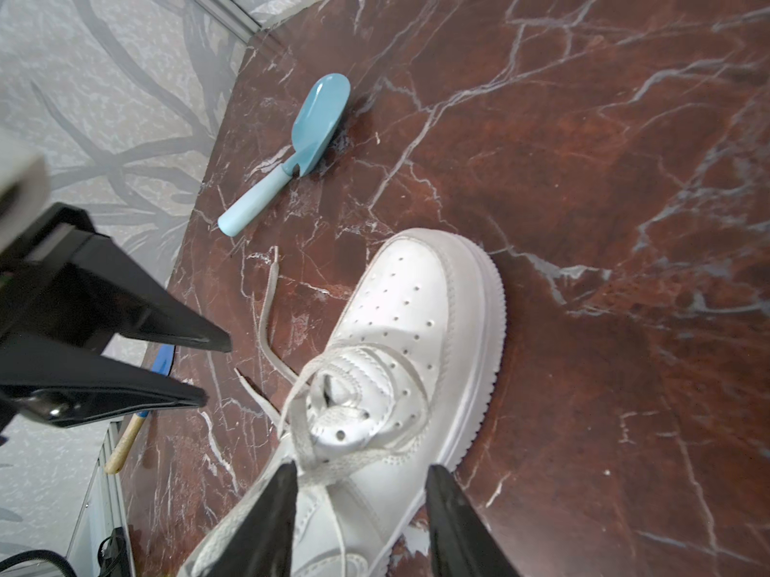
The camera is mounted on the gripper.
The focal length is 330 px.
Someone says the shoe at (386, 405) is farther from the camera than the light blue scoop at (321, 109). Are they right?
no
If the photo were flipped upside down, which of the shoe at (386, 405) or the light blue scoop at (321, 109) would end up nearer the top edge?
the shoe
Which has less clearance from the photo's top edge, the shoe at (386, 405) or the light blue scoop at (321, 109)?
the light blue scoop
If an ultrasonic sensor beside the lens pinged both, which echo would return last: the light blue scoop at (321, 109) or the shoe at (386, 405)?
the light blue scoop
